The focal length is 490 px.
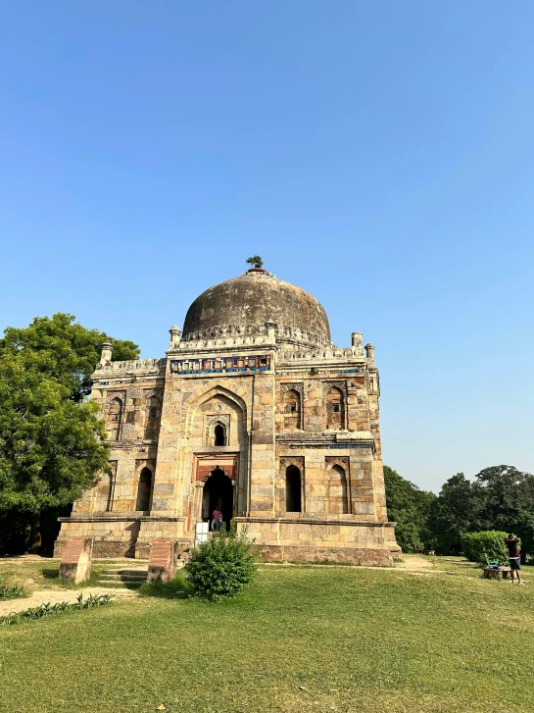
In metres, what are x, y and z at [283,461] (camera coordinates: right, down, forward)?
(0.62, 3.91, 18.40)

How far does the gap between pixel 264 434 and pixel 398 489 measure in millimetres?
24955

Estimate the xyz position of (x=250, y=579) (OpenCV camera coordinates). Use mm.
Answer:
(-338, 4515, 10029)

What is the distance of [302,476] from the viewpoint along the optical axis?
58.9 ft

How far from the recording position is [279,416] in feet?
63.0

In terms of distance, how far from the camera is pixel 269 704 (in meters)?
4.75

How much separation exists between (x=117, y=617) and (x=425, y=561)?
547 inches

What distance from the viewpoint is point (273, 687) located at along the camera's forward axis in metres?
5.15

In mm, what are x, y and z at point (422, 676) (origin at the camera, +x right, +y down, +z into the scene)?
(1746, 3582, 5537)

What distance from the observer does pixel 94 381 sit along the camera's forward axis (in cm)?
2099

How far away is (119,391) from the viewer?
2069 cm

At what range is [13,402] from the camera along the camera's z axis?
55.4 feet

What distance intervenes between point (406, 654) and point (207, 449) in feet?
43.2

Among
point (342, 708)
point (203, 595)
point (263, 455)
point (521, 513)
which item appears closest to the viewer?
point (342, 708)

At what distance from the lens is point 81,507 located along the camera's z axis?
1882cm

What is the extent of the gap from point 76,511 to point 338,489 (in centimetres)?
989

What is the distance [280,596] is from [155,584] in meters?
2.88

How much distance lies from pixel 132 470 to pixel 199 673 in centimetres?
1424

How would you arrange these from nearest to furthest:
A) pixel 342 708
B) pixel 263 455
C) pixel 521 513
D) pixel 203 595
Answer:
pixel 342 708 → pixel 203 595 → pixel 263 455 → pixel 521 513

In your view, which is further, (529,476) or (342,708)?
(529,476)

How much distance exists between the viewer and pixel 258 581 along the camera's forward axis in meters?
11.8

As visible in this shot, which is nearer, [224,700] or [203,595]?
[224,700]

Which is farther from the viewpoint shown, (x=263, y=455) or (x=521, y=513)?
(x=521, y=513)
